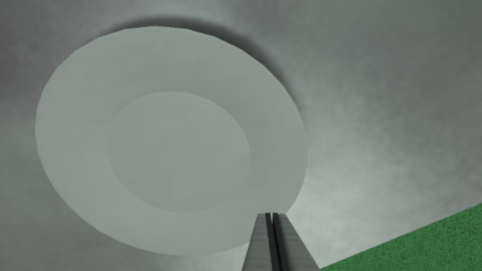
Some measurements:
**How far to go forward till I'm level with the plate @ <170, 140>? Reply in plain English.**
About 11.7 centimetres.

**how far should the hand go to the side and up or down to be in front of the point at <391, 45>
Reply in plain English.**
Just 9.5 centimetres to the right and 6.0 centimetres up.

**How long is a straight line from the fingertips to the point at <307, 172>? Reply in plain English.**
Close to 14.7 centimetres.

**Check the distance from my fingertips to the point at <171, 168>. Reply in plain English.**
14.7 centimetres from the fingertips.

**For alignment with the plate @ <170, 140>, would you move the gripper left or right? Reply in plain English.**
The plate @ <170, 140>? left.

